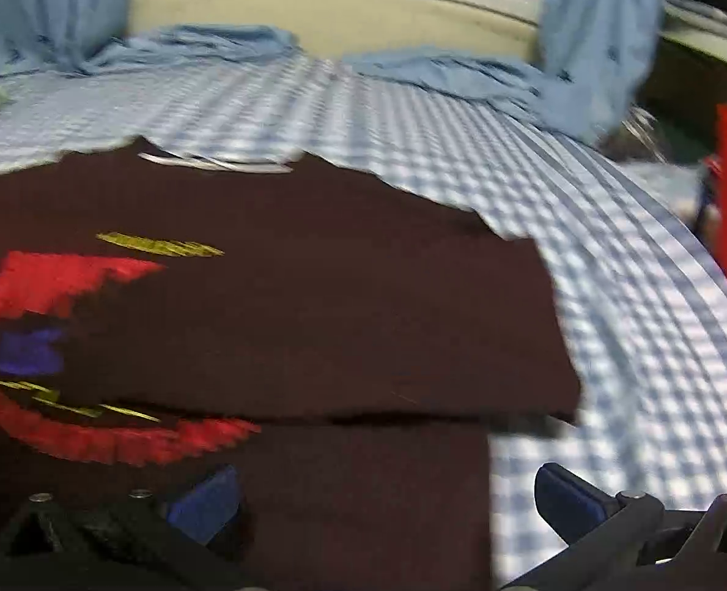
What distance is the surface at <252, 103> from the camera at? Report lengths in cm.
68.2 centimetres

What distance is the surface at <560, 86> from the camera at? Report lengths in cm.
87.5 centimetres

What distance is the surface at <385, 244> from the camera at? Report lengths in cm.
36.5 centimetres

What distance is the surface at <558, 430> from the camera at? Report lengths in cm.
26.2 centimetres

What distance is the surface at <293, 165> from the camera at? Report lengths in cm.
47.2 centimetres

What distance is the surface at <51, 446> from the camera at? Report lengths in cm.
19.2 centimetres

